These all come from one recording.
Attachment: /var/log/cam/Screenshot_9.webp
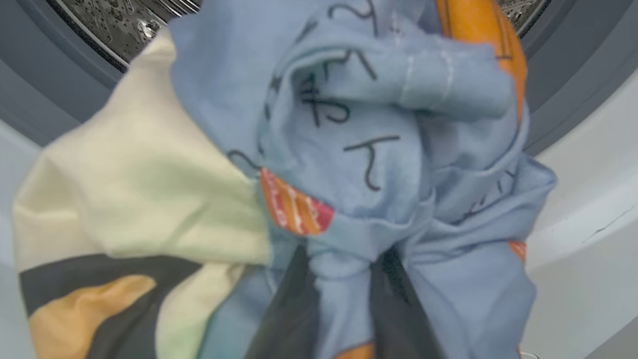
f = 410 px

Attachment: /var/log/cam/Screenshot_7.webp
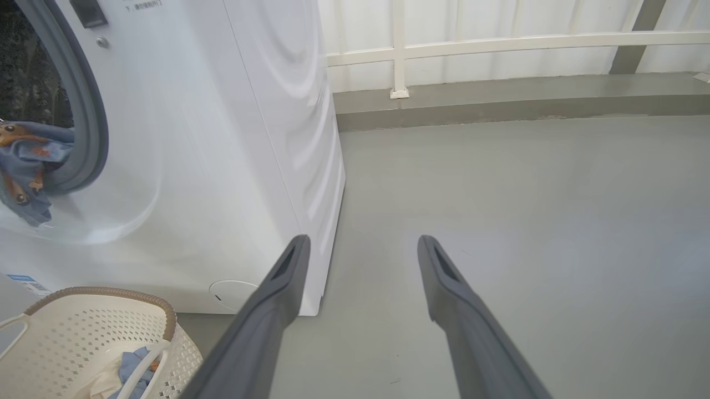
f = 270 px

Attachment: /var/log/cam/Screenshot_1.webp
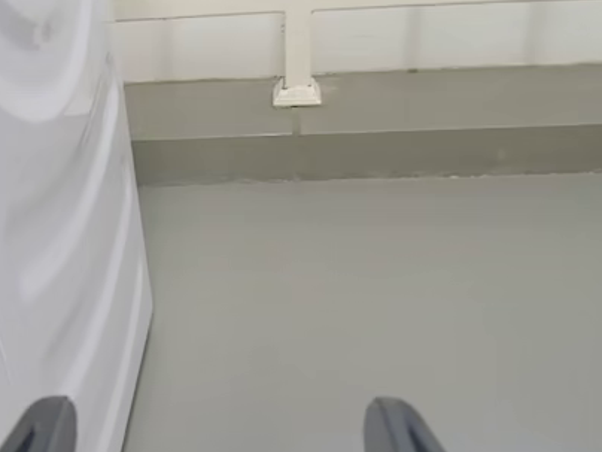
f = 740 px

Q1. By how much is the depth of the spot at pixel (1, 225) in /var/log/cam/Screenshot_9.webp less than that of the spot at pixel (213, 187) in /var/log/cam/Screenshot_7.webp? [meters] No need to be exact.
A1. 0.06 m

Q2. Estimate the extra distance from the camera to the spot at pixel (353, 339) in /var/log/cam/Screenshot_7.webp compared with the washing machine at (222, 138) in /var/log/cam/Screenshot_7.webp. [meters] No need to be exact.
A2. About 0.19 m

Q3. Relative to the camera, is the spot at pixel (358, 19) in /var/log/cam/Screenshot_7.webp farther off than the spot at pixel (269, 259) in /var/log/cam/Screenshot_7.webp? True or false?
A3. True

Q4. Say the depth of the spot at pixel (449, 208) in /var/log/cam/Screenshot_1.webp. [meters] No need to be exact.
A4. About 0.93 m

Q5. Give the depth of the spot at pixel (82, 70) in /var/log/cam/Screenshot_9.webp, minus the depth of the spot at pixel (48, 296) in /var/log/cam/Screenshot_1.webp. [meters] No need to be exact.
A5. -0.18 m

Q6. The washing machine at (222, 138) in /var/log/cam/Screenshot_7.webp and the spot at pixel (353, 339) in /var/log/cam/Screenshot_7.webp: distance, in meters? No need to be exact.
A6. About 0.35 m

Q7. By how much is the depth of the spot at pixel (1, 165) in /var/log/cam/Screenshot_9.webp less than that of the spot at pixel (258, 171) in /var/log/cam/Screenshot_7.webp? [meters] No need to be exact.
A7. 0.08 m

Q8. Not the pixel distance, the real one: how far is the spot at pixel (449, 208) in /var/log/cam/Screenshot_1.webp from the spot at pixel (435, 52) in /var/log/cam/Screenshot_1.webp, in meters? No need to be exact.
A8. About 0.30 m

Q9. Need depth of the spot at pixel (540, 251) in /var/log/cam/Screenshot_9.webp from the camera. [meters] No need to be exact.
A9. About 0.23 m

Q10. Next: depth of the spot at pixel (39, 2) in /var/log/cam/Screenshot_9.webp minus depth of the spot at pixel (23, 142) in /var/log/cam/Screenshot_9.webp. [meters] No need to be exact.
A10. About 0.04 m

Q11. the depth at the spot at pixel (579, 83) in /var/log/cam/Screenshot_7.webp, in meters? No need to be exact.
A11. About 0.89 m

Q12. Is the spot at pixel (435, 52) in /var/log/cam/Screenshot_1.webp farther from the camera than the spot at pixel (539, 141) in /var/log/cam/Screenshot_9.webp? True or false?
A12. True

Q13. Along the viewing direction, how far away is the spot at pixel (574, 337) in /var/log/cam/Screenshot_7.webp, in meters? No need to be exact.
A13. About 0.38 m

